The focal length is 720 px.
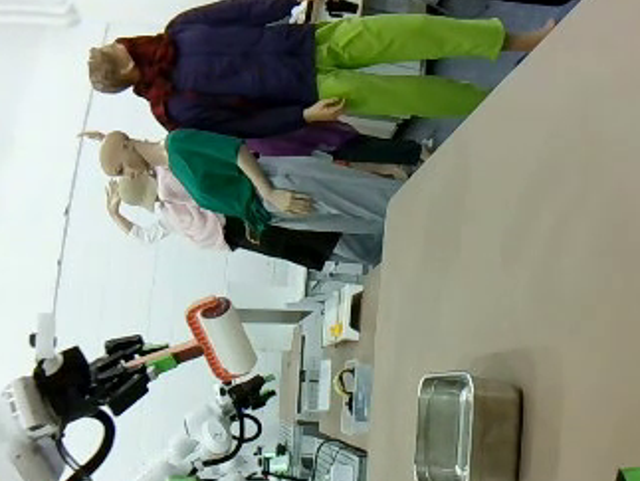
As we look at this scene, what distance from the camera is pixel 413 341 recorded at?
1.067 meters

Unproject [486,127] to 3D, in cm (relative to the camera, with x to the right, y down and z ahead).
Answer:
(20.3, -14.2, 86.9)

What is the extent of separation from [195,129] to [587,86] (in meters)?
2.278

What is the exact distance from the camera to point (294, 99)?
275.4 centimetres

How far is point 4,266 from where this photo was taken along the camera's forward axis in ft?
13.931

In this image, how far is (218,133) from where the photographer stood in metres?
2.774

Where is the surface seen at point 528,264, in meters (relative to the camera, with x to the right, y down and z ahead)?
(0.205, 0.022, 0.690)

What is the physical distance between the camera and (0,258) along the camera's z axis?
4.247 m

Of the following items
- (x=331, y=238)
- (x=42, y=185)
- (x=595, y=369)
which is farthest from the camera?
(x=42, y=185)

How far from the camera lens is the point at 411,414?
1030 mm

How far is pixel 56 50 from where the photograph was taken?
4461 millimetres

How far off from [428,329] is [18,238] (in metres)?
3.876

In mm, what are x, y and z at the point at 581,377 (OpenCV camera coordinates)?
(212, 111, 552)

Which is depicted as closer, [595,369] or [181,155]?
[595,369]

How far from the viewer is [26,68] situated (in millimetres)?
4417

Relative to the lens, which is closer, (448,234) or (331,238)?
(448,234)

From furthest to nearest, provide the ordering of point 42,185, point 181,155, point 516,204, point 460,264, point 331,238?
point 42,185 > point 331,238 > point 181,155 > point 460,264 > point 516,204

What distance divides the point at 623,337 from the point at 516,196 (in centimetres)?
27.3

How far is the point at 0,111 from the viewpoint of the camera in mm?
4350

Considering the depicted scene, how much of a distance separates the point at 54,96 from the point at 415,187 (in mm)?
3861

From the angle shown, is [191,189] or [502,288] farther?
[191,189]

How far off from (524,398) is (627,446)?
0.605 ft

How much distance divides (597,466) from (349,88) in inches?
95.83
